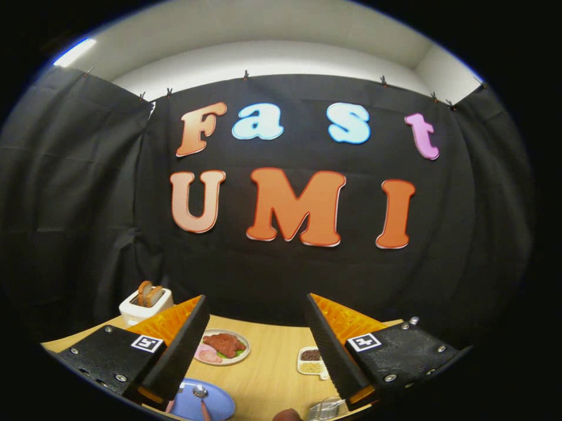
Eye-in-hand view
Operator: What is the distance between the camera and the surface at 103,233 in mm?
Robot: Its depth is about 606 millimeters.
Operator: I'd like to know the distance between the surface at 310,227 and the surface at 370,124. [mm]
Robot: That's roughly 511 millimeters.
Operator: How far from the camera would you say the surface at 379,141 is in mm?
Robot: It's roughly 609 millimeters from the lens.
Operator: In this picture, how far from the camera is the surface at 310,227 in mm?
Robot: Roughly 643 millimeters from the viewpoint.
Operator: Tell me the distance from the camera to the surface at 283,175. [mm]
Robot: 653 millimeters, roughly.
